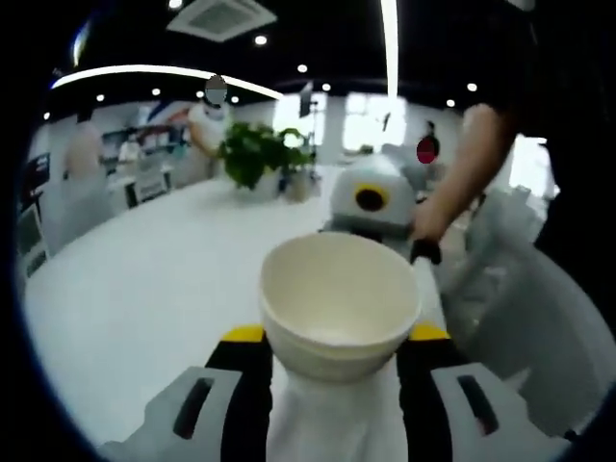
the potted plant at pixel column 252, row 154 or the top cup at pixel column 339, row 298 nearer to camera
The top cup
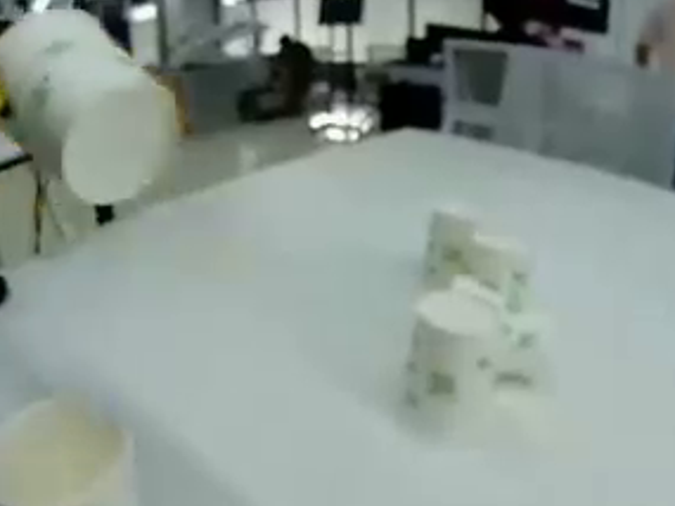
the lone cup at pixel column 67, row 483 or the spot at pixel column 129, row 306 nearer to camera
The lone cup at pixel column 67, row 483
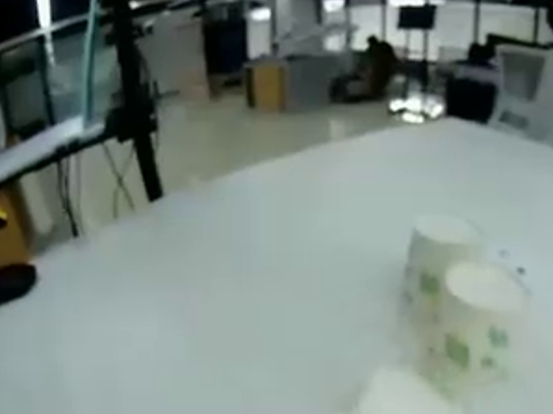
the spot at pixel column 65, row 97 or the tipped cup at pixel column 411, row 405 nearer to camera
The tipped cup at pixel column 411, row 405
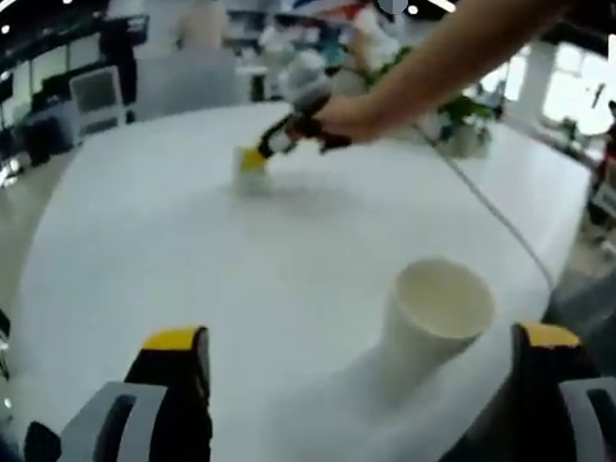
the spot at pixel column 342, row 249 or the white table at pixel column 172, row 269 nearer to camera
The white table at pixel column 172, row 269
